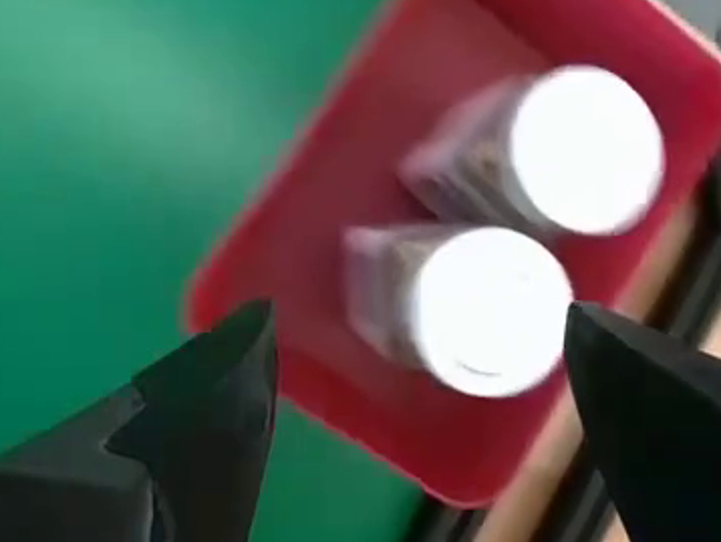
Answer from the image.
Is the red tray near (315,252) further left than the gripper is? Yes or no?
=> Yes
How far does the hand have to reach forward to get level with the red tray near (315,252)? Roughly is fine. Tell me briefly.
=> Roughly 0.15 m ahead of the tips.
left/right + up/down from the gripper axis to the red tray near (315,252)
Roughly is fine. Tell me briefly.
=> Shift 0.03 m to the left and 0.05 m down.
